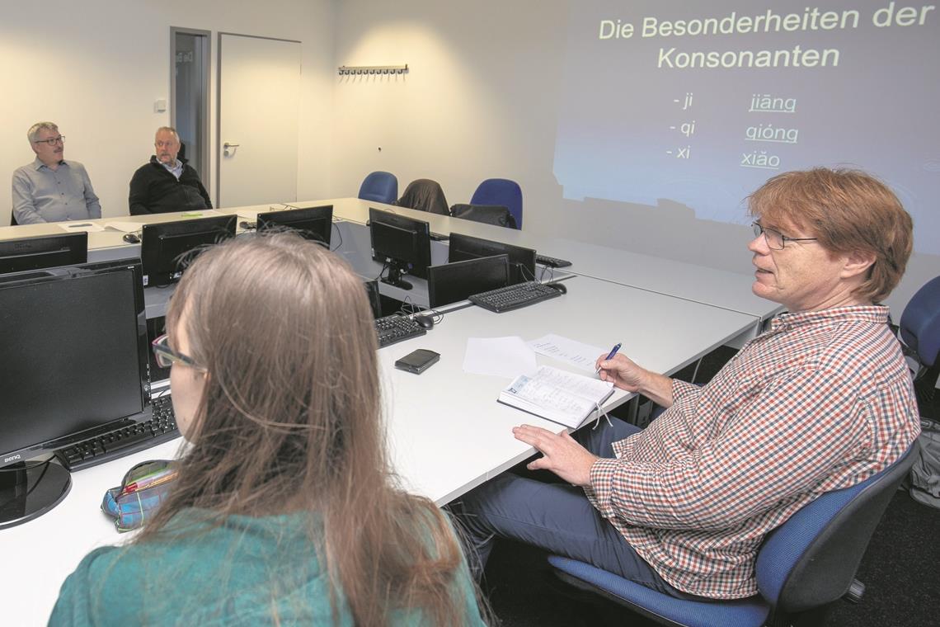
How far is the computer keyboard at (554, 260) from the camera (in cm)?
338.1
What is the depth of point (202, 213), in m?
3.828
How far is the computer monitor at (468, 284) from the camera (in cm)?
266.8
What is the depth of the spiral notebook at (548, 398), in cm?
175.8
